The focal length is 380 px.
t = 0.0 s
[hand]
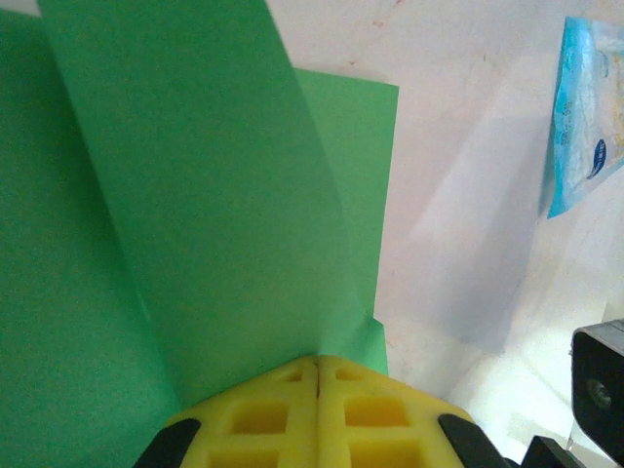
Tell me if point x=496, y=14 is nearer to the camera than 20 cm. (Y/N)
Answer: Y
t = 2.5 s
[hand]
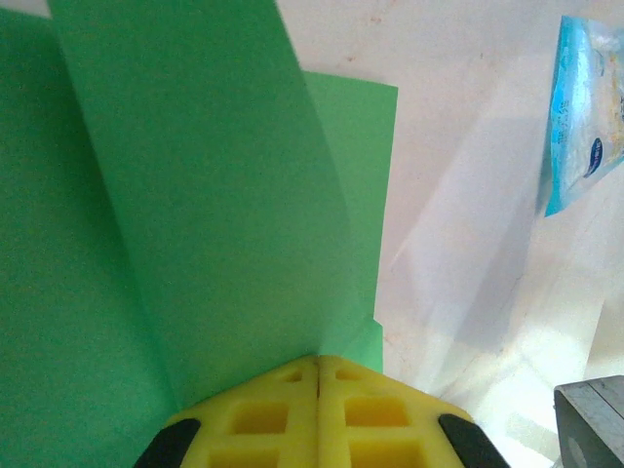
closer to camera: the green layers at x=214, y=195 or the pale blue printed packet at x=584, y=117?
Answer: the green layers
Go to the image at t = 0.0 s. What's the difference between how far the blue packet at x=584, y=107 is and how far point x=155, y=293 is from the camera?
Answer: roughly 13.1 cm
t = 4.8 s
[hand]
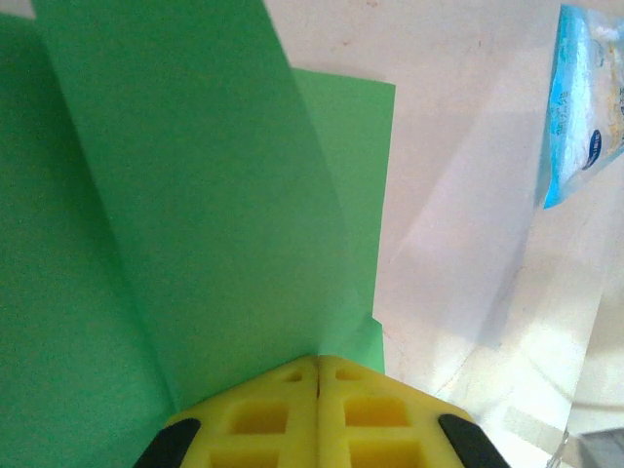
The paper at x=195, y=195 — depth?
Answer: roughly 6.3 cm
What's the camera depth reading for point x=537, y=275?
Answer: roughly 23.6 cm
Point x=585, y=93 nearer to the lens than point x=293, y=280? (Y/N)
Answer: N
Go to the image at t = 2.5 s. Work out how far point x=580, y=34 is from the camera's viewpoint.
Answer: roughly 18.2 cm
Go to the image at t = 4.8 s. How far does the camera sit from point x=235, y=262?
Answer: roughly 7.2 cm
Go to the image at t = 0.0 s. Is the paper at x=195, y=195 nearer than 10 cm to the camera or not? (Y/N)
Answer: Y
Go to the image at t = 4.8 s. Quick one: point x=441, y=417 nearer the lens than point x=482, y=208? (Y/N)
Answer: Y
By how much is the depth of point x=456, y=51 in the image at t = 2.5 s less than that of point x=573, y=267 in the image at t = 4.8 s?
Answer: 20.7 cm
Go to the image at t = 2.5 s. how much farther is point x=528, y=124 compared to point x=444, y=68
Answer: roughly 5.8 cm
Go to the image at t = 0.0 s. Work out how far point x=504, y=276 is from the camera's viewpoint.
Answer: roughly 18.3 cm
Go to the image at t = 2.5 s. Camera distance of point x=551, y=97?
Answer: roughly 18.1 cm
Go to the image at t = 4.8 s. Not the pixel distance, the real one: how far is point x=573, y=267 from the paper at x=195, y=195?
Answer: roughly 35.2 cm
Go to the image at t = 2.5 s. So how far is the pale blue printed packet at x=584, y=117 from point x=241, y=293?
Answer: roughly 21.3 cm
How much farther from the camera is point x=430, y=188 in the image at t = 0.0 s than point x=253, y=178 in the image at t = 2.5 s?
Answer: 4.9 cm
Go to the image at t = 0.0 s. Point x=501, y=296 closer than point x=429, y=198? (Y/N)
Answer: N
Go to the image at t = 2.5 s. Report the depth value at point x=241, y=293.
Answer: roughly 7.1 cm
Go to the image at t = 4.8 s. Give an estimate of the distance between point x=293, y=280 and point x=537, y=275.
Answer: roughly 21.0 cm
